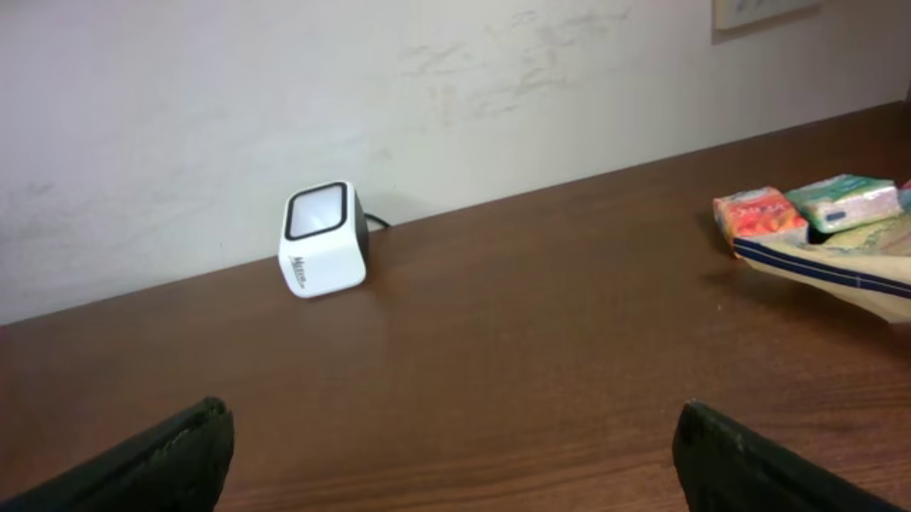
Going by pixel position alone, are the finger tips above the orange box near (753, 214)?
no
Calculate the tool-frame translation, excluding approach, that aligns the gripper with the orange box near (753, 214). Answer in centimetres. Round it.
26 centimeters right, 6 centimeters down
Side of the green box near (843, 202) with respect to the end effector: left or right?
right
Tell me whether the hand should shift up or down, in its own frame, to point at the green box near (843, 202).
down
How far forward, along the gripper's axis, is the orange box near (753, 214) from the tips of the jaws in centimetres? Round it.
30 centimeters
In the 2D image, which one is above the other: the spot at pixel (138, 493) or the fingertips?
the fingertips
